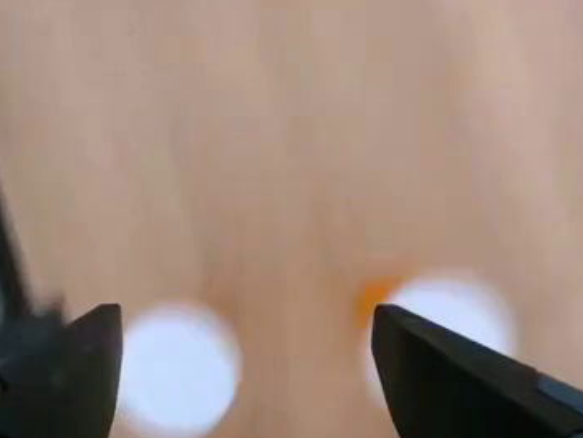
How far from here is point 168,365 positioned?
9.79 inches

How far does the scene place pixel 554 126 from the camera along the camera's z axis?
0.981ft

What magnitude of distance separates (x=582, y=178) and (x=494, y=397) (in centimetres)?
26.0

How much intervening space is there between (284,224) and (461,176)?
10.4 cm

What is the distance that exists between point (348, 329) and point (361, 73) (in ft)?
0.380

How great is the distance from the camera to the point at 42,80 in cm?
24.6

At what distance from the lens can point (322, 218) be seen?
251 mm

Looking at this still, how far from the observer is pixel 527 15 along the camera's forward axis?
11.74 inches

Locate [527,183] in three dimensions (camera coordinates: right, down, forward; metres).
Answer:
(0.119, -0.018, 0.298)

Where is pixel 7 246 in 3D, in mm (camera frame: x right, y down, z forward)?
(-158, 15, 277)

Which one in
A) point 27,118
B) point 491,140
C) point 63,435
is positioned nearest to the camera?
point 63,435

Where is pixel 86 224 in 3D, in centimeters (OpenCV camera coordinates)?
(-9.8, 0.3, 24.7)

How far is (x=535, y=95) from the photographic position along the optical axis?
0.979 ft

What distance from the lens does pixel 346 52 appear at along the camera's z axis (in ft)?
0.824

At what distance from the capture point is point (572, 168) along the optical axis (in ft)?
0.983

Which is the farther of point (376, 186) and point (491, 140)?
point (491, 140)

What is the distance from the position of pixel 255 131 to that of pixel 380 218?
0.069 m

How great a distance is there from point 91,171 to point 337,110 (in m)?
0.118

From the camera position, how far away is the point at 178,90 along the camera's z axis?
0.248 metres

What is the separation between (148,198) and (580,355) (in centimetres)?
23.5

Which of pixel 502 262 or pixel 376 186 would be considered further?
pixel 502 262

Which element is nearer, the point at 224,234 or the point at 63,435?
the point at 63,435

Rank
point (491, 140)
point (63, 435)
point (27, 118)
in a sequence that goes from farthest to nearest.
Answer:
point (491, 140), point (27, 118), point (63, 435)
